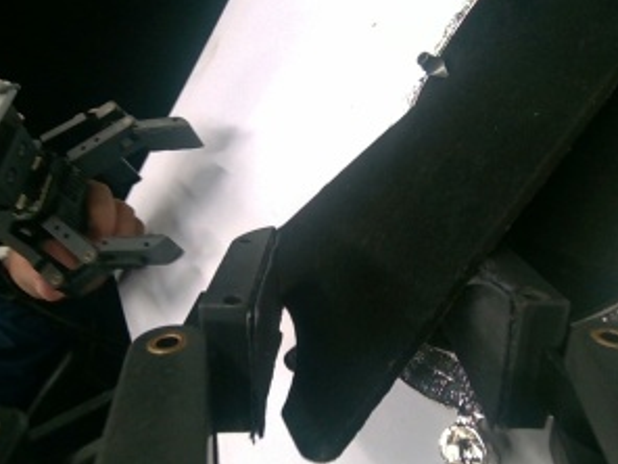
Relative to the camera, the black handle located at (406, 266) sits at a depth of 0.087 meters.
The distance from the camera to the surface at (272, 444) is 0.162 meters.
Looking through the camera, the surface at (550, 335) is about 0.068 meters away.
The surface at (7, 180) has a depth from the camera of 0.268 meters.
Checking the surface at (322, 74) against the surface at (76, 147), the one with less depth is the surface at (322, 74).
